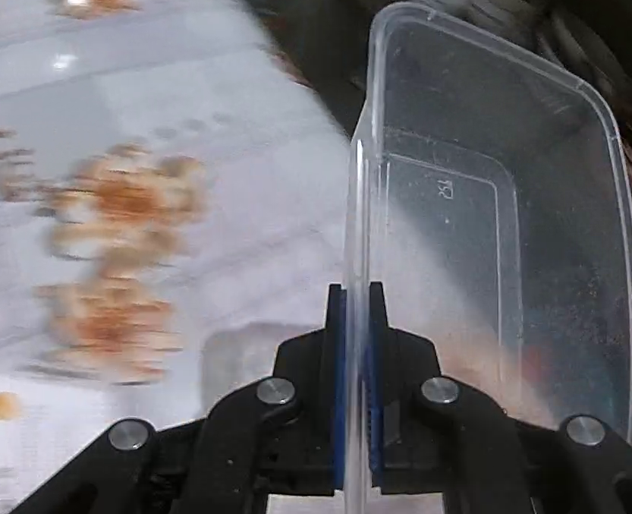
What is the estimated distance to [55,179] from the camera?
0.267 m

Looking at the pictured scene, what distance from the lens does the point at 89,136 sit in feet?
0.960

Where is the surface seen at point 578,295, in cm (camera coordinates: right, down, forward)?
(10.3, 1.8, 16.5)

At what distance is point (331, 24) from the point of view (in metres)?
0.965

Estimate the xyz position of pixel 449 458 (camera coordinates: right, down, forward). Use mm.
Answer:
(21, 34, 70)

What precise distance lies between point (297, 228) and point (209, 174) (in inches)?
2.78

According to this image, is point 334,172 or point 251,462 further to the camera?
point 334,172

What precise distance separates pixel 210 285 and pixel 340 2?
0.868 m

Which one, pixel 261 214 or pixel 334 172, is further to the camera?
pixel 334 172

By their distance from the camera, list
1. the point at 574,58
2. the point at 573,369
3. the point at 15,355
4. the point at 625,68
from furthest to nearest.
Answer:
the point at 625,68
the point at 574,58
the point at 15,355
the point at 573,369

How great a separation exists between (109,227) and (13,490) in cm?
16.4

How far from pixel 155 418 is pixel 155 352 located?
0.118 ft

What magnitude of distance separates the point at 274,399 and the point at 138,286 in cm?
19.7

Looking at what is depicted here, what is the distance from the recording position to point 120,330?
23.5 centimetres

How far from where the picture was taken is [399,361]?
0.299 feet

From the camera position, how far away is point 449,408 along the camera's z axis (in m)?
0.075

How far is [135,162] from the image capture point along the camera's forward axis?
11.57 inches

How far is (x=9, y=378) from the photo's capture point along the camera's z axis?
19.9cm

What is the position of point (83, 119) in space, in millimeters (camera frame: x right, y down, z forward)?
(-171, -93, 299)

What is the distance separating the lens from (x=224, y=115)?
0.341 m

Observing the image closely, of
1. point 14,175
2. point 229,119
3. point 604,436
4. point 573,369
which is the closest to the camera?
point 604,436

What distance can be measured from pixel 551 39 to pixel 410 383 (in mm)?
804
